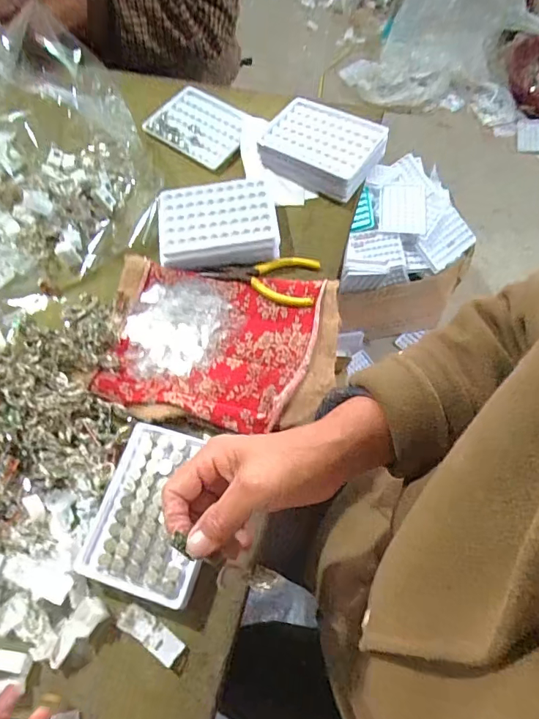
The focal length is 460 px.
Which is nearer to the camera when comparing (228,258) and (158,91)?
(228,258)

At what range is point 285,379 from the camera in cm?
43.3

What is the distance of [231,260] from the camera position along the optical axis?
0.487 meters

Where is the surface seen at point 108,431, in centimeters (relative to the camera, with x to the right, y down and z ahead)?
(-15.2, 6.8, 42.8)

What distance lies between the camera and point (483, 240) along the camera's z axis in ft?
4.223

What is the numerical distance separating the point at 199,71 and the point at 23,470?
67.2 cm

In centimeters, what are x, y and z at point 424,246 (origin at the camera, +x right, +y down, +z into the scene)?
(32.0, -23.4, 94.2)

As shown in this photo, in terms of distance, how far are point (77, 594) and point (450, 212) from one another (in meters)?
0.930

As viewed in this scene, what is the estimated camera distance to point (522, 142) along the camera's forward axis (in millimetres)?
1421

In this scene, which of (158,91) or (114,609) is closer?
(114,609)

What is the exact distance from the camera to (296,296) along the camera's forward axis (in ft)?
1.533

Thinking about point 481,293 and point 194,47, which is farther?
point 481,293

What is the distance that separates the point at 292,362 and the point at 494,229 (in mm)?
1094

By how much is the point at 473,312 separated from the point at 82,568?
0.372m

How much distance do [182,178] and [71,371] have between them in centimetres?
28.0

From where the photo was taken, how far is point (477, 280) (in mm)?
1361

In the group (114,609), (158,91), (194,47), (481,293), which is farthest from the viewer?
(481,293)

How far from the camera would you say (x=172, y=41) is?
2.324 feet

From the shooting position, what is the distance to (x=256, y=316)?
46.9cm

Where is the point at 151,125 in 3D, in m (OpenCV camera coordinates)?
(-0.152, -0.302, 0.588)

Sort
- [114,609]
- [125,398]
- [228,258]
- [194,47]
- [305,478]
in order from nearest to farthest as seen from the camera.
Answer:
1. [305,478]
2. [114,609]
3. [125,398]
4. [228,258]
5. [194,47]

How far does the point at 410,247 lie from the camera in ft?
3.100

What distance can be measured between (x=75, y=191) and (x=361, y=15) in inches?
71.88
